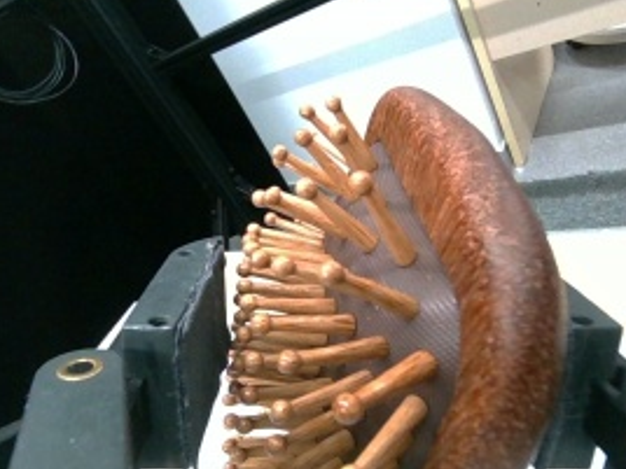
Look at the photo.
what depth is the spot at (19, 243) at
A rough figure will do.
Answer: 4 feet.
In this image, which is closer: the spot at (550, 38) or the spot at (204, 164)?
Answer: The spot at (550, 38).
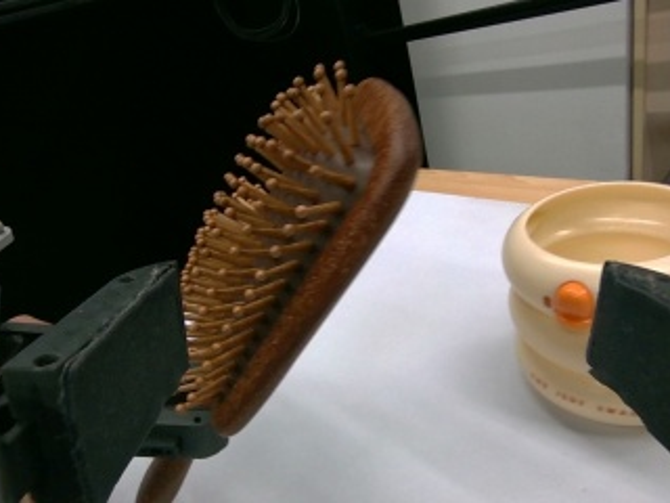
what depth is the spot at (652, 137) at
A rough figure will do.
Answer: 4 feet.
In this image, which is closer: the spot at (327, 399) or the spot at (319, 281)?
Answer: The spot at (319, 281).
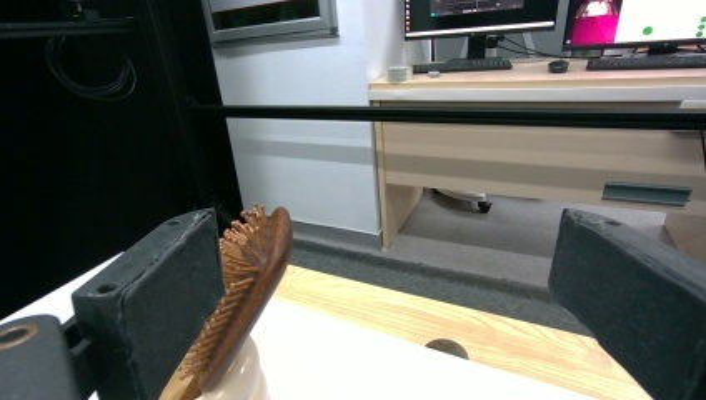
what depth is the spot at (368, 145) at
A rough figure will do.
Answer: 5 feet.
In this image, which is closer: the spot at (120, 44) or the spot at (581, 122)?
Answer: The spot at (581, 122).
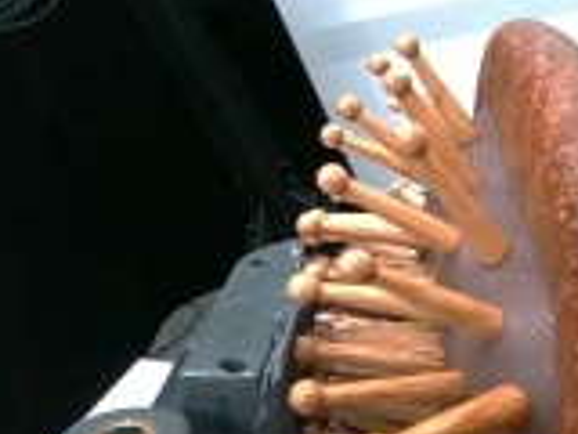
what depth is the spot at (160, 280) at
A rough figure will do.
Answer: 5 feet.
